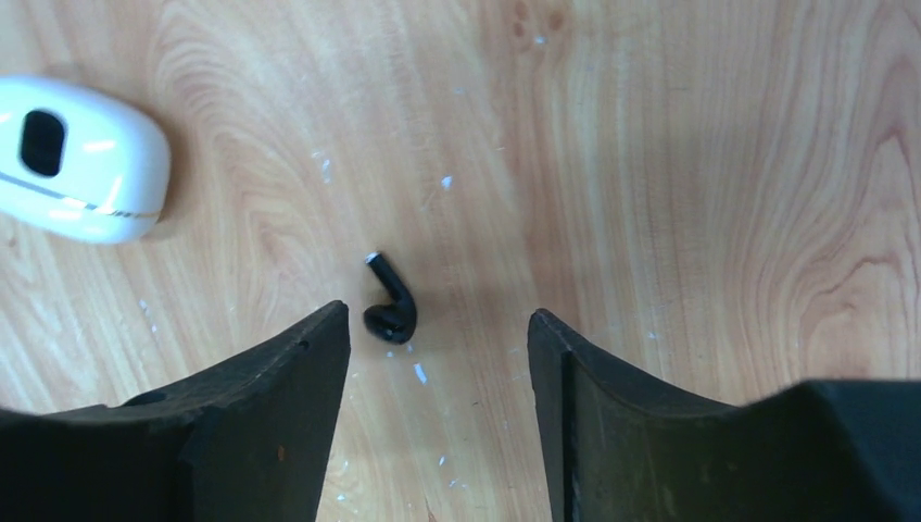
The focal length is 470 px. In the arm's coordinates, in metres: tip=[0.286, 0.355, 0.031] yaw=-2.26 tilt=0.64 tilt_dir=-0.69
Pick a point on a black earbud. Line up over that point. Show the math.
Black earbud: at (388, 320)
Going straight down, the gripper lands at: (439, 299)
Offset right in the picture: about -0.019 m
Offset up in the picture: about -0.007 m
Picture right, in the arm's axes = (cos(yaw), sin(yaw)) = (cos(-2.26), sin(-2.26)) = (-0.636, -0.772)
Picture up, in the arm's axes = (-sin(yaw), cos(yaw)) = (0.772, -0.636)
Move = offset right * picture right + offset up * picture up = -0.019 * (-0.636, -0.772) + (-0.007) * (0.772, -0.636) = (0.007, 0.019) m
Target = tip + move = (0.286, 0.355) + (0.007, 0.019) = (0.293, 0.374) m
Length of the move = sqrt(0.007^2 + 0.019^2) = 0.02025 m
Lined up already (within 0.02 m)? 0.02025 >= 0.02, so no
